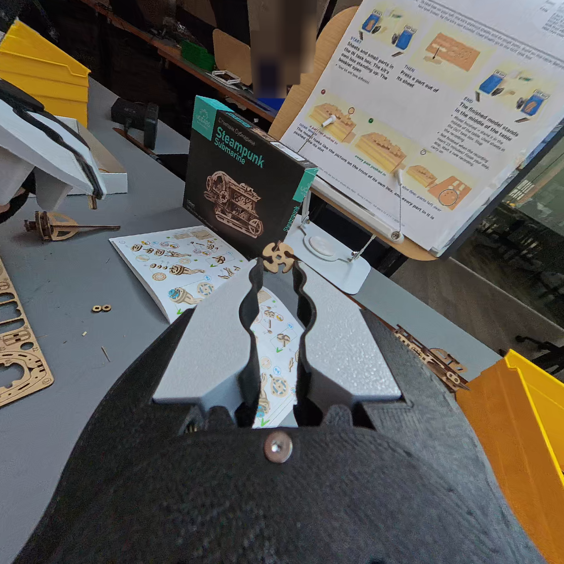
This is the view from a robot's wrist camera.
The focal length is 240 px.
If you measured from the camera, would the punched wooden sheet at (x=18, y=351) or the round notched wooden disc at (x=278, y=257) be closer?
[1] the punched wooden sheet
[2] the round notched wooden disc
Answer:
[2] the round notched wooden disc
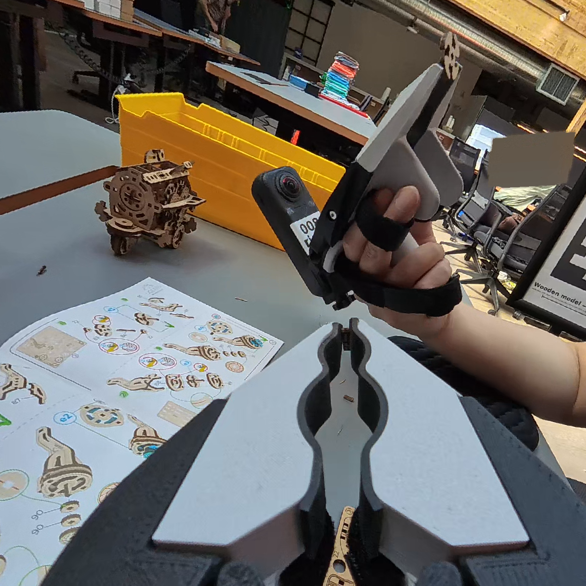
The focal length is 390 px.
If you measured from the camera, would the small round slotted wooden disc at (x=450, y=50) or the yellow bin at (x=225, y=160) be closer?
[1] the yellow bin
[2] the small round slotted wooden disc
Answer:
[2] the small round slotted wooden disc
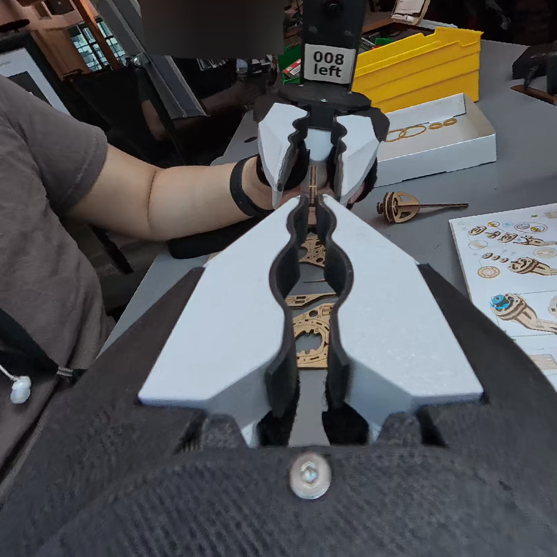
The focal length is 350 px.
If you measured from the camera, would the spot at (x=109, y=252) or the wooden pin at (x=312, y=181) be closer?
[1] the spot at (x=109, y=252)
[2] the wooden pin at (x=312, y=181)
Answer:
[2] the wooden pin at (x=312, y=181)
